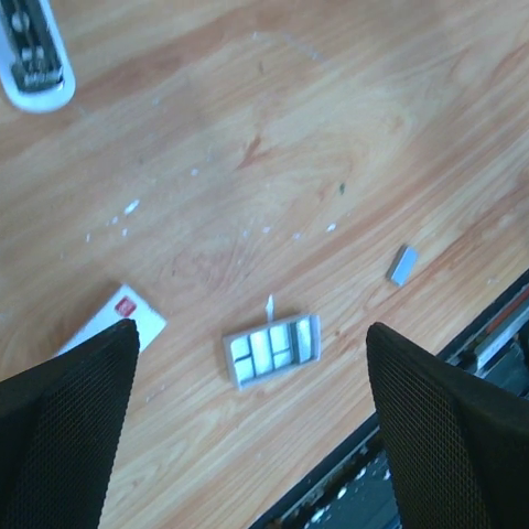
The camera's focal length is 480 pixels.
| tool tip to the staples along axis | 65 millimeters |
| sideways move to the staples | 12 millimeters to the right |
